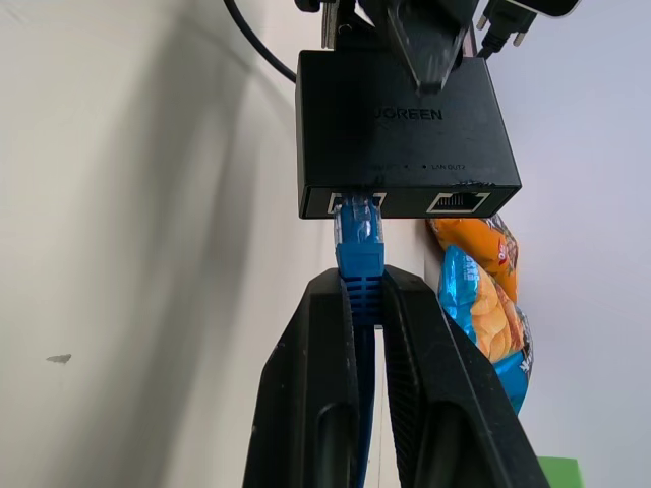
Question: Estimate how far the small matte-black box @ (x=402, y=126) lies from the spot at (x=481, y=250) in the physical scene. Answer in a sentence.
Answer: They're about 16.3 inches apart.

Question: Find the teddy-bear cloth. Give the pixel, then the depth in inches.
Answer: No teddy-bear cloth in view, so I can't say.

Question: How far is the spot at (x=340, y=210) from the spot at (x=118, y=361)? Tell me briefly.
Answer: Around 3.2 inches.

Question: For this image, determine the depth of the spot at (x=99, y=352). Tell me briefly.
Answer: 4.5 inches.

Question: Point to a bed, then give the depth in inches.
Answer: I can't see the bed here.

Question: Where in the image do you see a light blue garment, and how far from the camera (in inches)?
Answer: I can't find the light blue garment in this picture.

